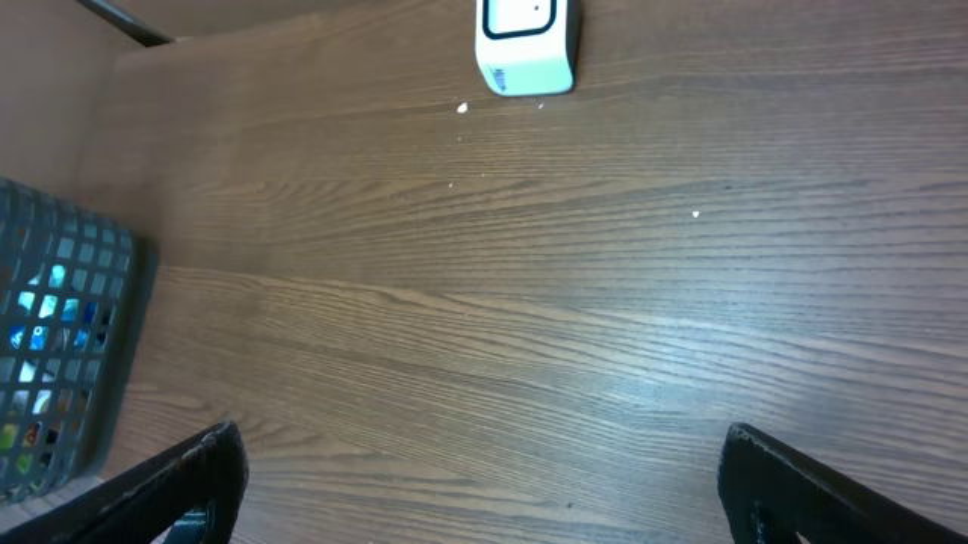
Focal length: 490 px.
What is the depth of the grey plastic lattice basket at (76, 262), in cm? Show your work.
Physical span ≈ 33.6 cm
Edge pixels: (77, 209), (77, 475)
Span in the image = 475 − 209 = 266 px
Depth = focal length × physical span / span in the image = 490 × 33.6 / 266 = 61.9 cm
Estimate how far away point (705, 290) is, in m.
0.393
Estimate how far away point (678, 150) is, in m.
0.428
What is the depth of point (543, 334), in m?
0.440
